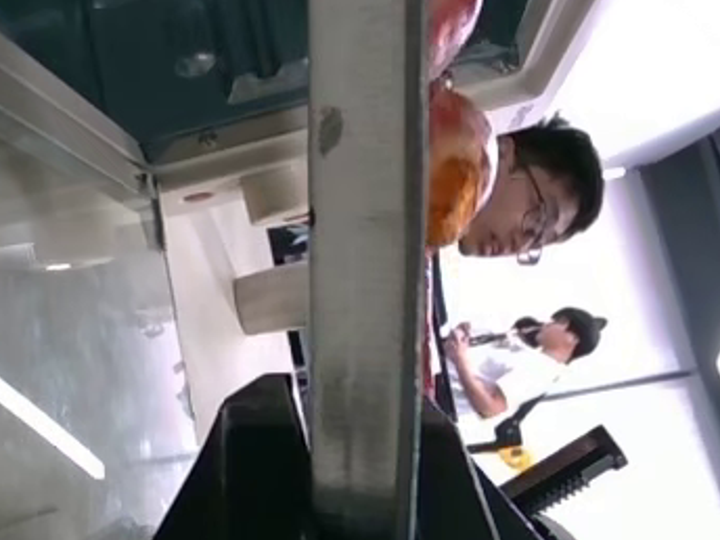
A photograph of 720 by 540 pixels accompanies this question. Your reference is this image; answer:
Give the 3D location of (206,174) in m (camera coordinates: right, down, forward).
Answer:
(-0.062, -0.038, 0.330)

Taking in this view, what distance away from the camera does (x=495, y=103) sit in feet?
1.088

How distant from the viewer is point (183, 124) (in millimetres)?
314

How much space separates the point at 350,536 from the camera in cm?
6.2

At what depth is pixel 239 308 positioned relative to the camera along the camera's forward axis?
595mm

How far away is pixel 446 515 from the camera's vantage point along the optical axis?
6.7 cm

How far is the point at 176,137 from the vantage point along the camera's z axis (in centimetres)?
31.8

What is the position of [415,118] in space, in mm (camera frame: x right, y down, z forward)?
(4, -11, 61)

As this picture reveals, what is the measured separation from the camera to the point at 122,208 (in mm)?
298

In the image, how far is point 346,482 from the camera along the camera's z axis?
2.45 inches

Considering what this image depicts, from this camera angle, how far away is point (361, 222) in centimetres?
6.1
